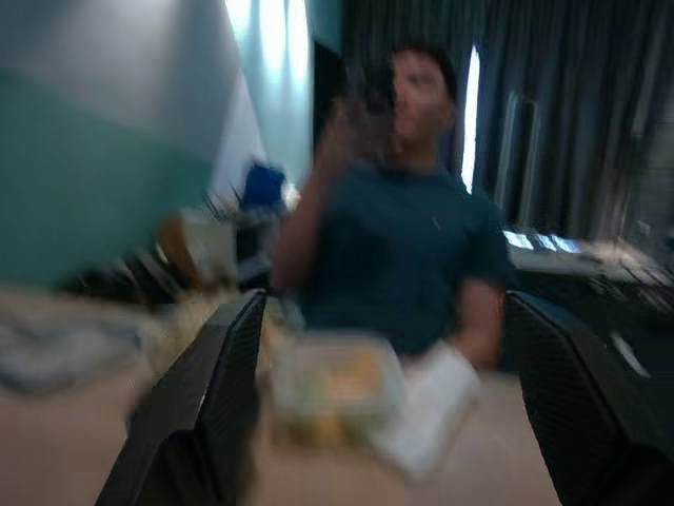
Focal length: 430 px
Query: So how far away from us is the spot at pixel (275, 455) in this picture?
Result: 36.1 cm
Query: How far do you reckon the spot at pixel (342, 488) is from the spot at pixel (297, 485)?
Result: 3.6 cm
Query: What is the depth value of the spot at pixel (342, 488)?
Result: 32.7 cm
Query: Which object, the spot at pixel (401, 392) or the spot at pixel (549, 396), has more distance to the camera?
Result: the spot at pixel (401, 392)
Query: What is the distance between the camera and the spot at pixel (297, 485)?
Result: 33.0 cm
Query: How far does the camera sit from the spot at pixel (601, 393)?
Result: 7.0 cm
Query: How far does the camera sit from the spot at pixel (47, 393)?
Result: 43.7 cm
